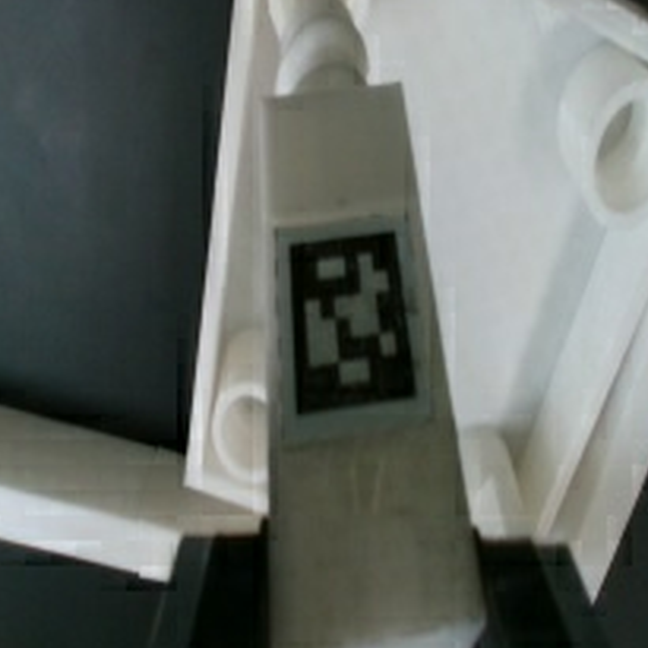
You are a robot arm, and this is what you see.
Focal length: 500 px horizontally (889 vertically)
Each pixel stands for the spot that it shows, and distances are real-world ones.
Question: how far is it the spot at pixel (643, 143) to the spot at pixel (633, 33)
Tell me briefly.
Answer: I'd say 1.4 in.

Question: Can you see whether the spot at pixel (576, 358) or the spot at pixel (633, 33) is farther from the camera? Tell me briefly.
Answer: The spot at pixel (576, 358) is the farther one.

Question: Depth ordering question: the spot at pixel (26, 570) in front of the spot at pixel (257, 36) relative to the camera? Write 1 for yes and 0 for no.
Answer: 0

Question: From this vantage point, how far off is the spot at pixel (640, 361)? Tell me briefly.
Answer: Depth: 8.0 in.

